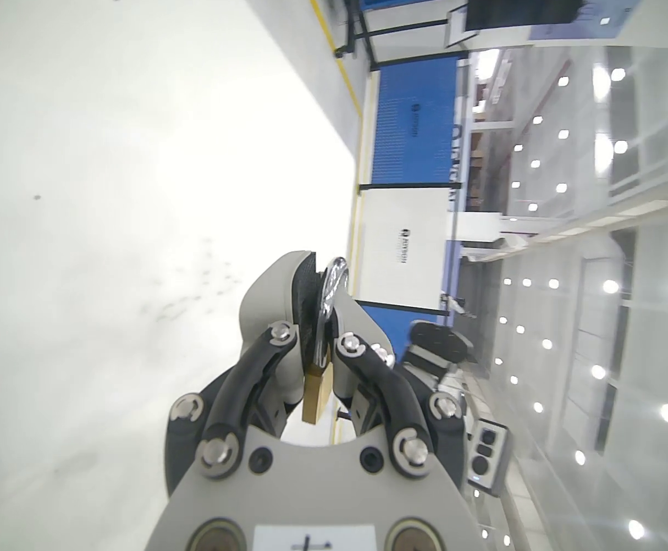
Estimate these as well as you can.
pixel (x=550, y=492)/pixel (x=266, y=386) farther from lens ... pixel (x=550, y=492)
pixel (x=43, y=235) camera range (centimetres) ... 12.8
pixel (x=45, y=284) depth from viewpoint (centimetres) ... 13.1
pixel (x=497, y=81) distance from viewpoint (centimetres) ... 437.6
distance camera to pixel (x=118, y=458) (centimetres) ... 18.4
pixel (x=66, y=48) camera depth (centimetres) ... 12.2
